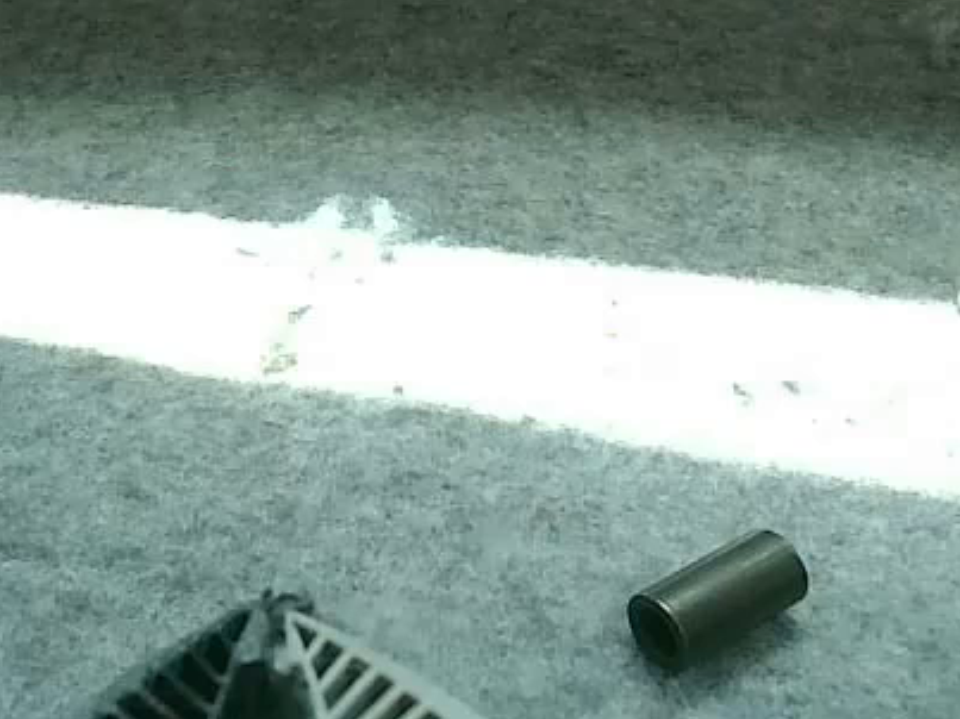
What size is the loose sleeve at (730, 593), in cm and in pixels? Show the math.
Actual size ≈ 3.8 cm
Endpoints: (637, 646), (799, 556)
Size in the image = √((799 − 637)² + (646 − 556)²) = 185 px
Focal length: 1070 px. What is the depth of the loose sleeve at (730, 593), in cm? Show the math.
Distance from the camera = focal length × actual size ÷ size in the image = 1070 × 3.8 ÷ 185 = 22.0 cm
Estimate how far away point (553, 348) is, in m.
0.286
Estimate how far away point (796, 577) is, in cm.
22.5
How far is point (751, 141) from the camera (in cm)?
34.4
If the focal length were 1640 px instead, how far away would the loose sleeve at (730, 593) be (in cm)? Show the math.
Distance from the camera = focal length × actual size ÷ size in the image = 1640 × 3.8 ÷ 185 = 33.7 cm
